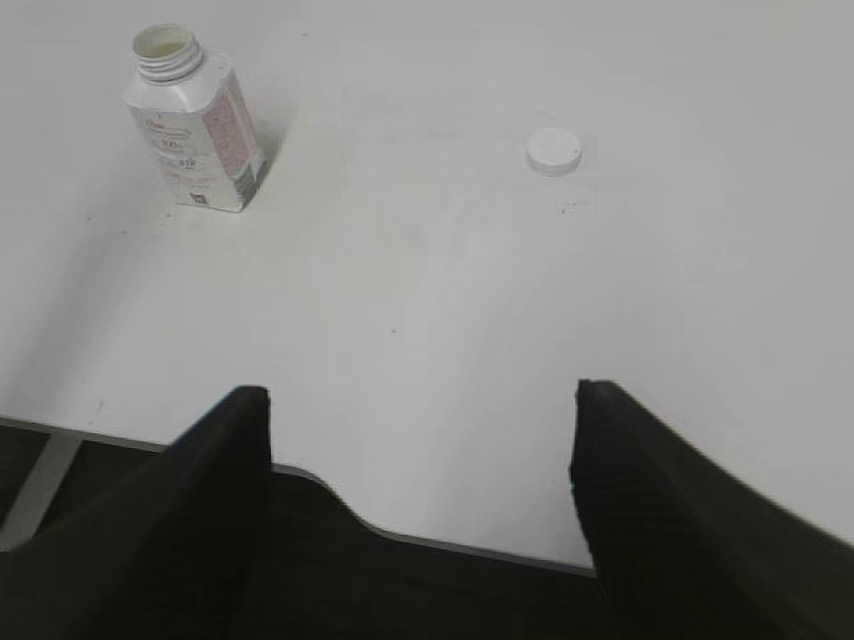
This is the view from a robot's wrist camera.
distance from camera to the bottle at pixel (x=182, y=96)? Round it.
Roughly 39 centimeters from the viewpoint.

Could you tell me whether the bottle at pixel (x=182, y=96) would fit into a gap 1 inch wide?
no

